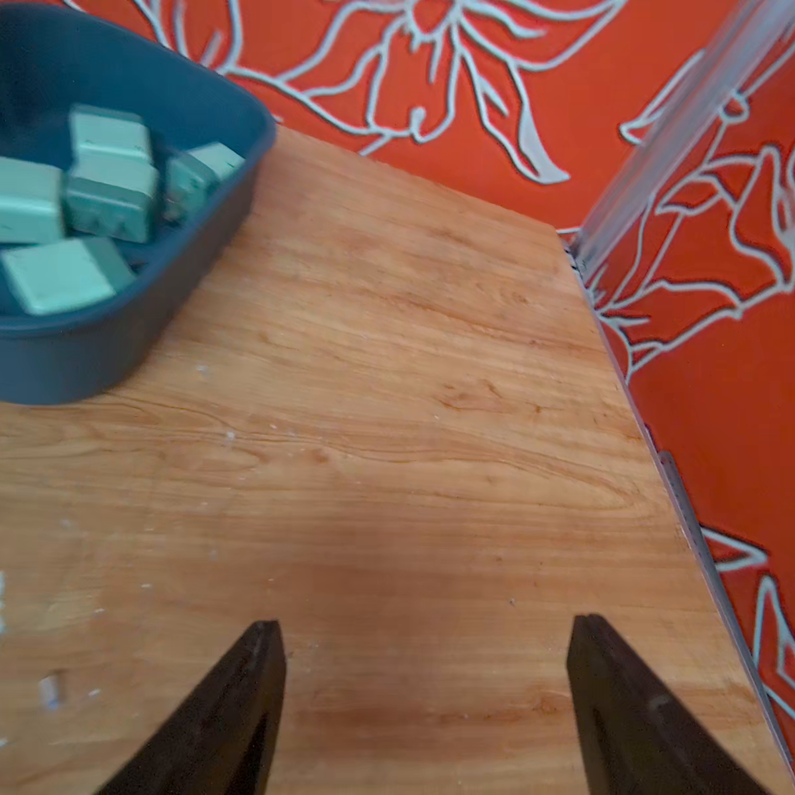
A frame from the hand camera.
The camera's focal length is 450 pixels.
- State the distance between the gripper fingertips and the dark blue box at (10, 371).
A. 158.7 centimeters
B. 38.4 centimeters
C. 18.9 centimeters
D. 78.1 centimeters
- C
